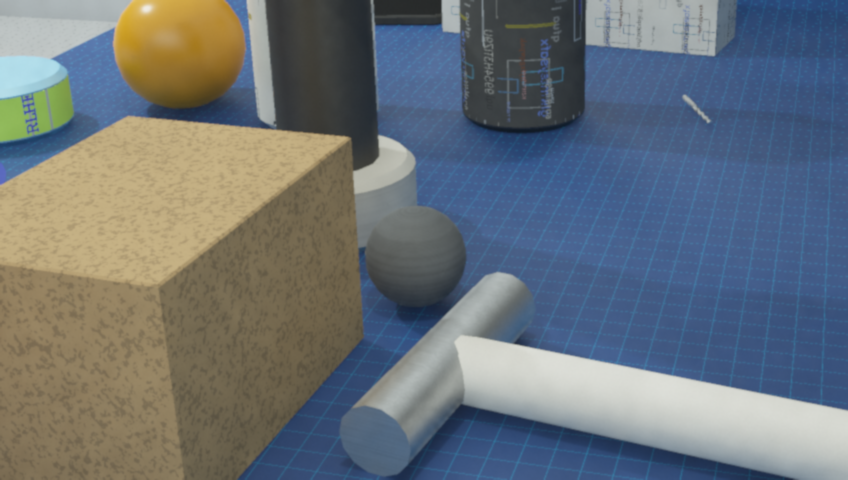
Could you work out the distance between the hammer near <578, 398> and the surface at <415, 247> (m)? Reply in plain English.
Roughly 0.112 m.
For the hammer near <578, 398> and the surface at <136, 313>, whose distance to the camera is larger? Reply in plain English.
Farther: the hammer near <578, 398>
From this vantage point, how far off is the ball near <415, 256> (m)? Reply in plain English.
About 0.511 m from the camera.
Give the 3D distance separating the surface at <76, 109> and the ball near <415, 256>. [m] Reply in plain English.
Estimated: 0.385 m.
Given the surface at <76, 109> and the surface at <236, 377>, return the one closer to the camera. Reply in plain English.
That would be the surface at <236, 377>.
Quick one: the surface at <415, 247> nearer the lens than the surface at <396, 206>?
yes
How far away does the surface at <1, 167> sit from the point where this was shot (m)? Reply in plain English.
About 0.599 m.
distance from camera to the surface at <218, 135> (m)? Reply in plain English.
The depth is 0.484 m.
